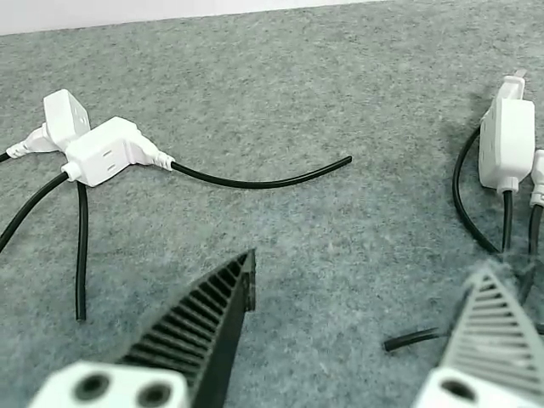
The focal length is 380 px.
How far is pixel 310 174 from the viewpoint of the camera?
245 millimetres

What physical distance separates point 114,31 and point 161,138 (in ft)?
0.620

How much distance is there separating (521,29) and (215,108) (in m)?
0.264

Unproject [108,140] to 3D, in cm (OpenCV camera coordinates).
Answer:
(-10.7, -4.2, 25.2)

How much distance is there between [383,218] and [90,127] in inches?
9.27

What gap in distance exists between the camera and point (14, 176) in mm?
281

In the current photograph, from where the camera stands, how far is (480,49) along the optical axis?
310 millimetres

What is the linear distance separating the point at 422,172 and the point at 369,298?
0.094m

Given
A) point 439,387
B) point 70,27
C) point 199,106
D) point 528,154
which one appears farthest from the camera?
point 70,27

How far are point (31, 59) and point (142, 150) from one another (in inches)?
8.96

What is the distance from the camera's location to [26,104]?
1.114 ft

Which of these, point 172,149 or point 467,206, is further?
point 172,149

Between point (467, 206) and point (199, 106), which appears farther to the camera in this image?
point (199, 106)

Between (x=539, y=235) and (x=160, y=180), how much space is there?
22.8 cm

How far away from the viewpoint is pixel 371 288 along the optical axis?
197 mm

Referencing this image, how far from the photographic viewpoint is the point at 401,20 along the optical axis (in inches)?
13.78

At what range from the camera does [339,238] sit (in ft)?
0.710

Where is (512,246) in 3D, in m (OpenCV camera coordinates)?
(0.127, 0.022, 0.203)

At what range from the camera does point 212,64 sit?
34.2 centimetres

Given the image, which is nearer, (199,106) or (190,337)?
(190,337)

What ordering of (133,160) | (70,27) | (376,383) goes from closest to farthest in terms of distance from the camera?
1. (376,383)
2. (133,160)
3. (70,27)

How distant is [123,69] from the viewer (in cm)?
35.4

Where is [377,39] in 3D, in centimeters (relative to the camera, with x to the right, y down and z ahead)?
(9.3, -14.5, 33.7)
